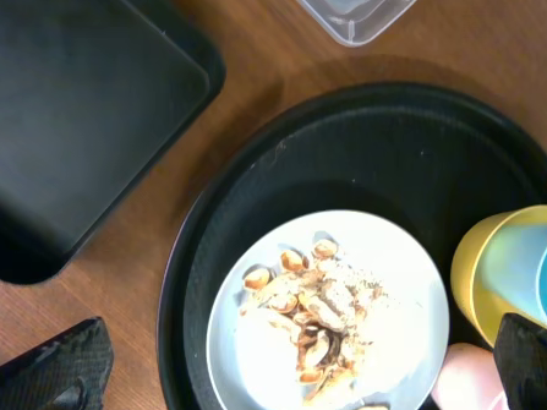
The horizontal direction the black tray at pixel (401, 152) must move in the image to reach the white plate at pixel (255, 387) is left.
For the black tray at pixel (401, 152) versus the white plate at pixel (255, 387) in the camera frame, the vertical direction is up.
